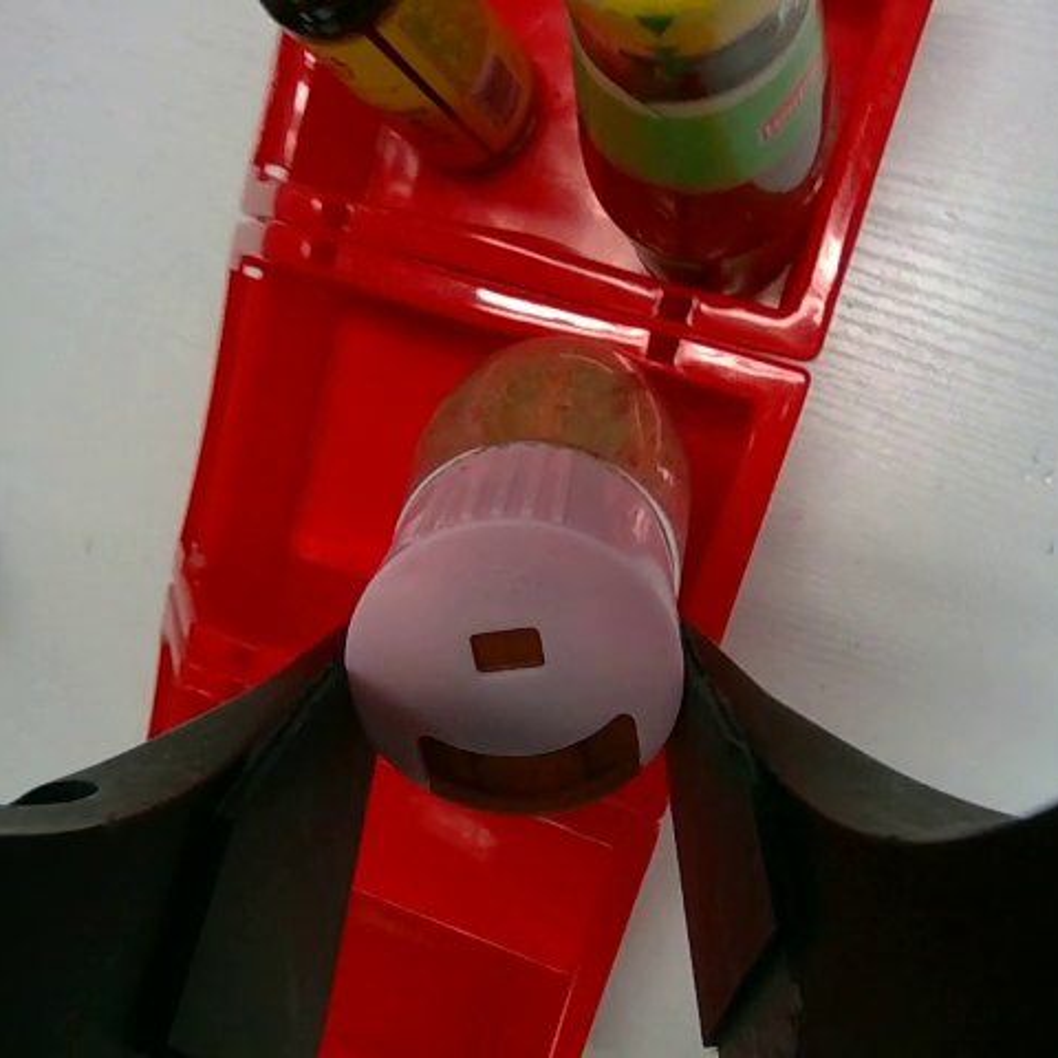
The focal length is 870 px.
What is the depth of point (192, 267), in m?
0.309
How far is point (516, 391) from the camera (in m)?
0.145
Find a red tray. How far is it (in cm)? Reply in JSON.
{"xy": [347, 153], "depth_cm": 27.2}
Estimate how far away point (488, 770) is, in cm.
12.2
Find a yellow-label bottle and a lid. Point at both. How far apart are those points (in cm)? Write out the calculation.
Yellow-label bottle: at (439, 65), depth ≈ 20.8 cm
Lid: at (512, 655), depth ≈ 11.4 cm
Gap in the image plane ≈ 13.3 cm
Depth gap = 20.8 − 11.4 = 9.4 cm
Straight-line distance = √(gap in the image plane² + depth gap²) = √(13.3² + 9.4²) = 16.3 cm
